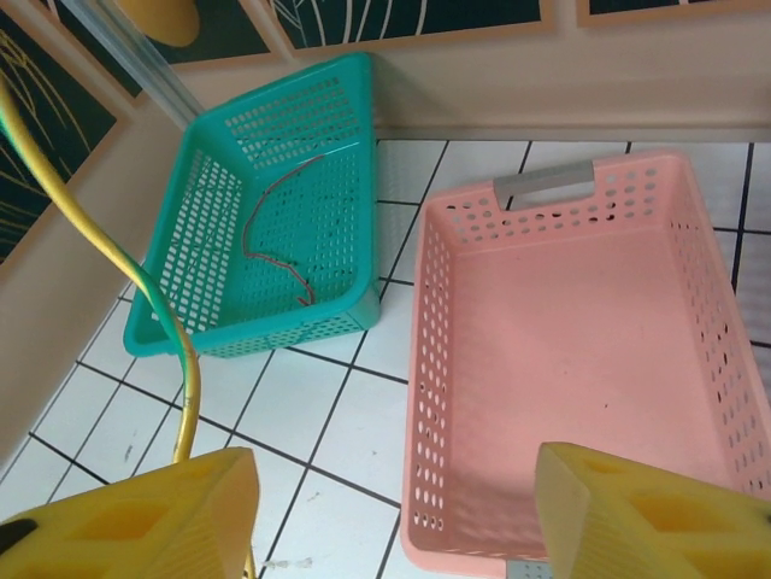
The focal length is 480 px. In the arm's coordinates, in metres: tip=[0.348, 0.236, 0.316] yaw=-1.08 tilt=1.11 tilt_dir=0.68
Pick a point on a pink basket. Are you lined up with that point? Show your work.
Pink basket: pixel (424, 362)
Going straight down, the gripper lands: below the picture
Error right in the picture ≈ -0.059 m
Error up in the picture ≈ 0.142 m
Picture right, in the arm's axes = (cos(yaw), sin(yaw)) = (cos(-1.08), sin(-1.08)) = (0.471, -0.882)
Picture up, in the arm's axes = (-sin(yaw), cos(yaw)) = (0.882, 0.471)
Move = error right × picture right + error up × picture up = -0.059 × (0.471, -0.882) + 0.142 × (0.882, 0.471) = (0.097, 0.119) m
Target = tip + move = (0.348, 0.236) + (0.097, 0.119) = (0.445, 0.355) m
Distance to move = √(0.097² + 0.119²) = 0.154 m
Lined up (within 0.02 m)? 0.154 ≥ 0.02, so no
